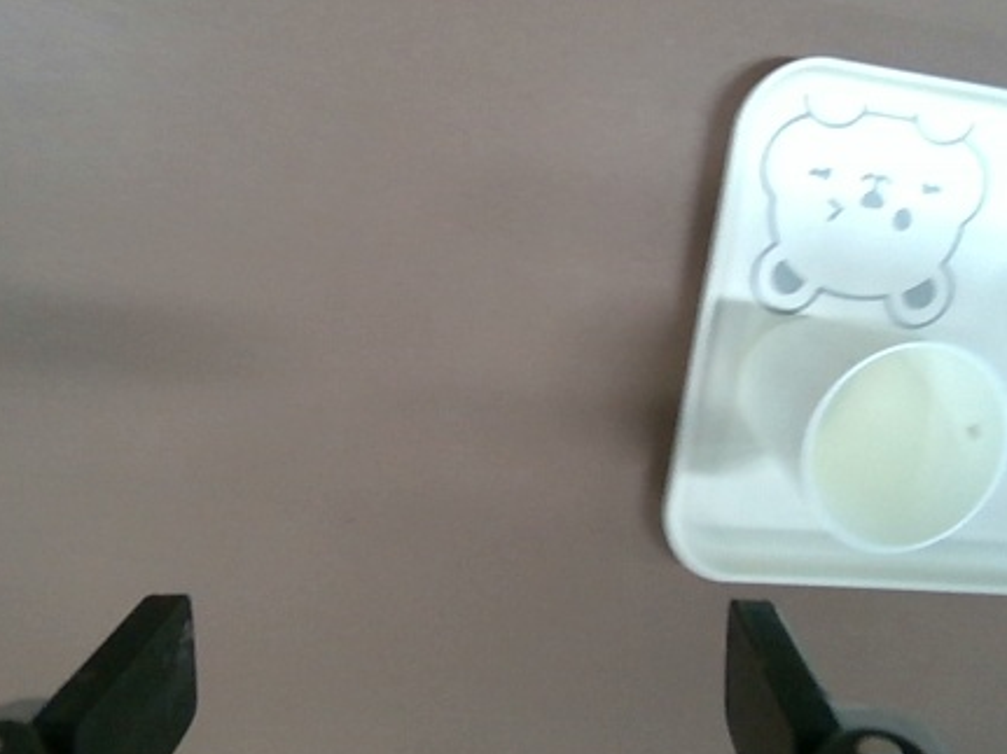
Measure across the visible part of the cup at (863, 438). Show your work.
Real size ≈ 9.7 cm
Edges: (748, 419), (1002, 462)
Apparent size = √((1002 − 748)² + (462 − 419)²) = 258 px
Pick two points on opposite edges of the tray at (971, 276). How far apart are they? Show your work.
Real size ≈ 22.7 cm
Edges: (957, 590), (980, 88)
Apparent size = √((980 − 957)² + (590 − 88)²) = 503 px
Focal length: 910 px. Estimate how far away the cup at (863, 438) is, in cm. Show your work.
Distance from the camera = focal length × real size ÷ apparent size = 910 × 9.7 ÷ 258 = 34.2 cm
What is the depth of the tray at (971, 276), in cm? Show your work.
Distance from the camera = focal length × real size ÷ apparent size = 910 × 22.7 ÷ 503 = 41.1 cm
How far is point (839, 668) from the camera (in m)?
0.422
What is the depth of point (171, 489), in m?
0.354
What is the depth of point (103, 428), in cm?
34.5
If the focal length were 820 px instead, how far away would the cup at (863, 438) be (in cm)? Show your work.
Distance from the camera = focal length × real size ÷ apparent size = 820 × 9.7 ÷ 258 = 30.8 cm
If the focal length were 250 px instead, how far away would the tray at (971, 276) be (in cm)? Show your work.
Distance from the camera = focal length × real size ÷ apparent size = 250 × 22.7 ÷ 503 = 11.3 cm
